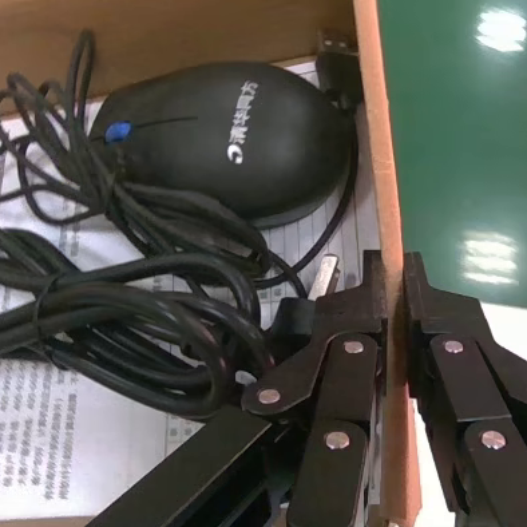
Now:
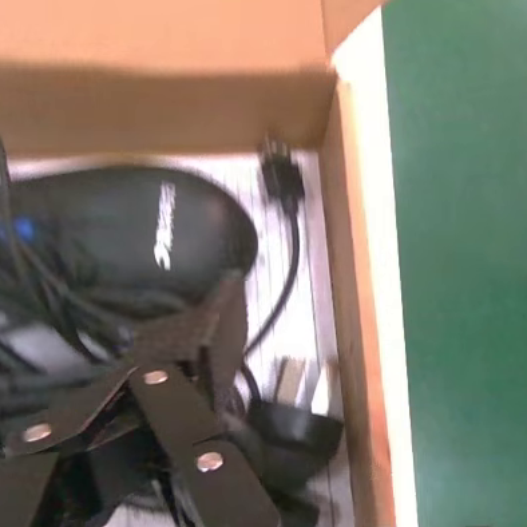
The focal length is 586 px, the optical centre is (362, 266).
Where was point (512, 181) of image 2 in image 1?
out of view
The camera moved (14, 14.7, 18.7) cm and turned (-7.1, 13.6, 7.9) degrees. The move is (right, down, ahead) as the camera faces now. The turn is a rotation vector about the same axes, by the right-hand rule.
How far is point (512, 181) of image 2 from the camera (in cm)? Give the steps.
In image 1: out of view, so can't triangulate
Depth by eye ≈ 96.1 cm
